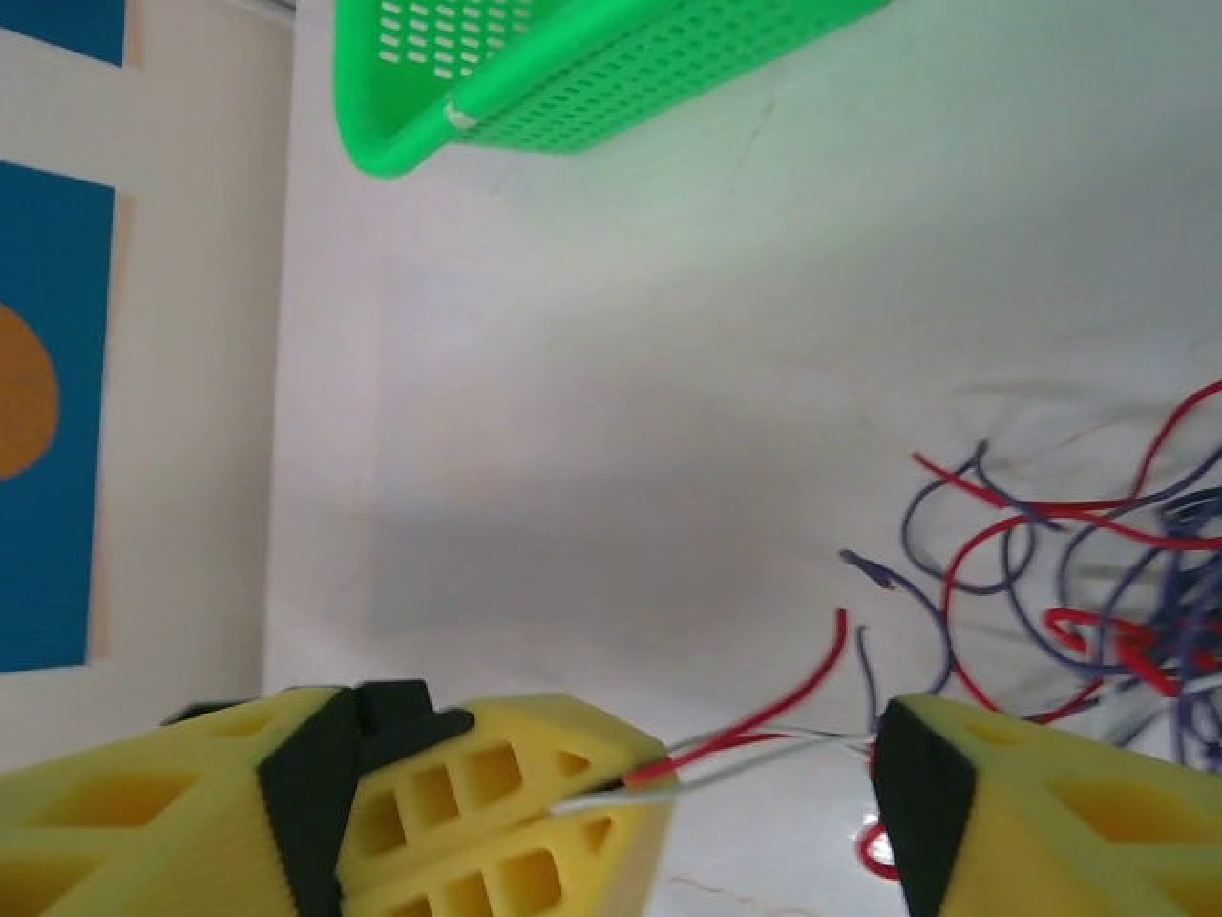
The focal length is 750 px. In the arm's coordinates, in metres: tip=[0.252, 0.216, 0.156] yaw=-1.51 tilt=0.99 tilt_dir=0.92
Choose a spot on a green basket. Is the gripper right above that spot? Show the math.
Green basket: pixel (520, 75)
Where the gripper would land: (1046, 636)
Error right in the image ≈ -0.095 m
Error up in the image ≈ 0.155 m
Image right, in the arm's axes = (cos(yaw), sin(yaw)) = (cos(-1.51), sin(-1.51)) = (0.061, -0.998)
Image up, in the arm's axes = (-sin(yaw), cos(yaw)) = (0.998, 0.061)
Move = error right × image right + error up × image up = -0.095 × (0.061, -0.998) + 0.155 × (0.998, 0.061) = (0.149, 0.104) m
Target = tip + move = (0.252, 0.216) + (0.149, 0.104) = (0.401, 0.320) m
Length of the move = √(0.149² + 0.104²) = 0.182 m
Lined up (within 0.02 m)? 0.182 ≥ 0.02, so no
